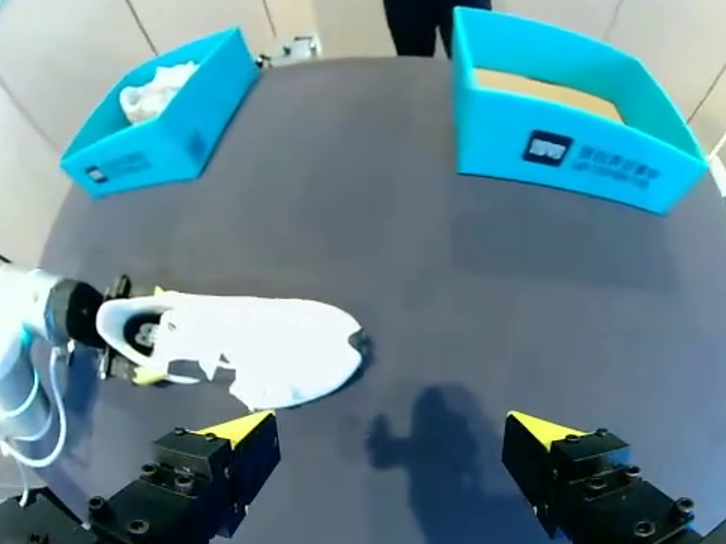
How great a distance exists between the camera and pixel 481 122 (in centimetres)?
31.0

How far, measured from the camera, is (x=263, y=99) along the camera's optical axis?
531 millimetres

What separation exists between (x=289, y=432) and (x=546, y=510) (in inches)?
11.29

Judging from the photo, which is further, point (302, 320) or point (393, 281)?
point (393, 281)

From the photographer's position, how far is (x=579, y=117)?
10.18 inches

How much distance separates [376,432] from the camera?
28.7 cm

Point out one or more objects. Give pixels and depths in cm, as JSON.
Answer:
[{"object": "white sneaker", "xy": [253, 346], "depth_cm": 26.7}, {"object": "pale shoe", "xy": [163, 80], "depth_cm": 47.0}, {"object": "dark table", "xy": [492, 278], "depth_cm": 33.6}]

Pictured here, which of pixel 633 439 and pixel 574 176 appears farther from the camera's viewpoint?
pixel 574 176

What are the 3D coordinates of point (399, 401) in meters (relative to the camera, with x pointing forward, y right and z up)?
(0.296, 0.035, -0.130)

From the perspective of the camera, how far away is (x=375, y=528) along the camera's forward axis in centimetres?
24.4

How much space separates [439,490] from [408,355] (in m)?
0.147

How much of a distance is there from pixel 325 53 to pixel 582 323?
1.948 meters

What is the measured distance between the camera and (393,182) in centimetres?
40.4

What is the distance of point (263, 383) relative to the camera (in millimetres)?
262

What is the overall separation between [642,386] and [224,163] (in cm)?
68.6

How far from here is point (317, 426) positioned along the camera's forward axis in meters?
0.296

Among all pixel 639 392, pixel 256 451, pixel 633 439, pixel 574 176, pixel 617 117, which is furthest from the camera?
pixel 617 117

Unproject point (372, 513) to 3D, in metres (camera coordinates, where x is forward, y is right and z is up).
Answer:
(0.252, 0.004, -0.242)
